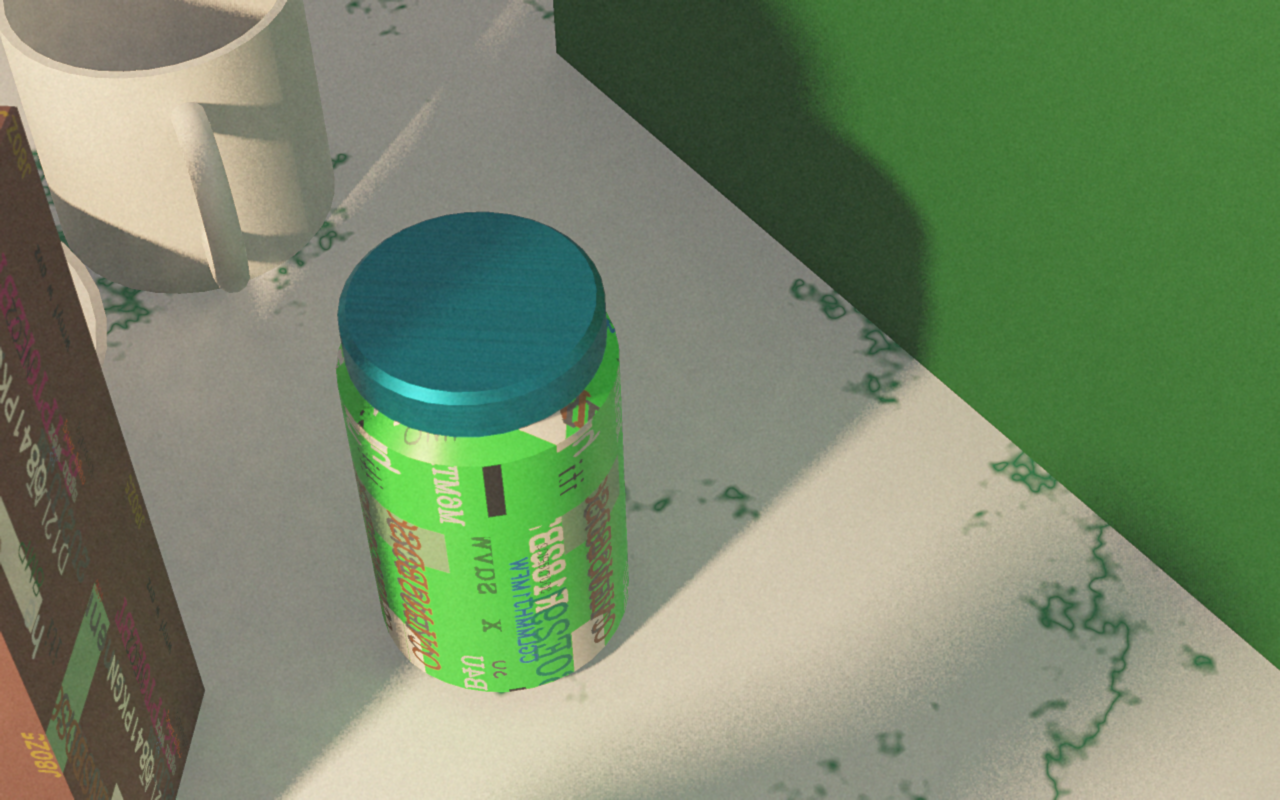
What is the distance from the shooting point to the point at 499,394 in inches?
17.89

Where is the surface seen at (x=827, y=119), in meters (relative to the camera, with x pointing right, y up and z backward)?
(0.054, 0.080, -0.592)

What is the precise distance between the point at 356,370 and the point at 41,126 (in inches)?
7.71

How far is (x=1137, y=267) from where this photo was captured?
1.670ft

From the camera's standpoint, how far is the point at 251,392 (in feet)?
2.01

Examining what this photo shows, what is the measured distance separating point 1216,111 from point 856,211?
0.16 meters

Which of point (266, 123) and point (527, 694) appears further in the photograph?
point (266, 123)

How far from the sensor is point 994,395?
590 millimetres

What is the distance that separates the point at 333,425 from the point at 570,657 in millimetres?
117

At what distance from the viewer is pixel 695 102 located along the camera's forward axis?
65.1 centimetres

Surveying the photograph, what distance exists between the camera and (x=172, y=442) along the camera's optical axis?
60.1 centimetres

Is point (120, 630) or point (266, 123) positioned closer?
point (120, 630)

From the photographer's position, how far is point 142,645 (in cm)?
48.8

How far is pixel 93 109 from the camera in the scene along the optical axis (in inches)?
23.10

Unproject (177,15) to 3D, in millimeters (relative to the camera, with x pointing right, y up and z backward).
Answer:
(-149, 124, -666)

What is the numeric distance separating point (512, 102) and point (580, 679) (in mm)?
234

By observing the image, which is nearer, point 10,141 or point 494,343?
point 10,141
